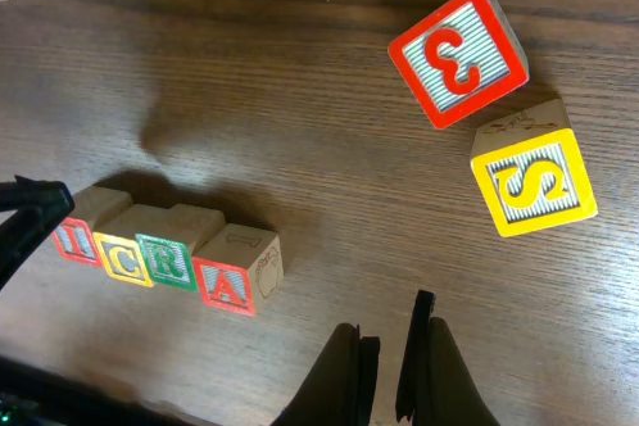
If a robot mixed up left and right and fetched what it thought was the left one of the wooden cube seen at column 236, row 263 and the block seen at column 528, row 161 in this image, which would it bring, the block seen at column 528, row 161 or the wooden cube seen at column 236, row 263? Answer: The block
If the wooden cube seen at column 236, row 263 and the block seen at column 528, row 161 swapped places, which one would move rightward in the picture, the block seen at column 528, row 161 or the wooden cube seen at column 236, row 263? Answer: The wooden cube
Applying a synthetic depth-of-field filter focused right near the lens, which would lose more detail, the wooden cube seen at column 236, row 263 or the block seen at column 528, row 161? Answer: The wooden cube
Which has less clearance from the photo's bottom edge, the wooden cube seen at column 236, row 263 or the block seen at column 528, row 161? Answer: The wooden cube
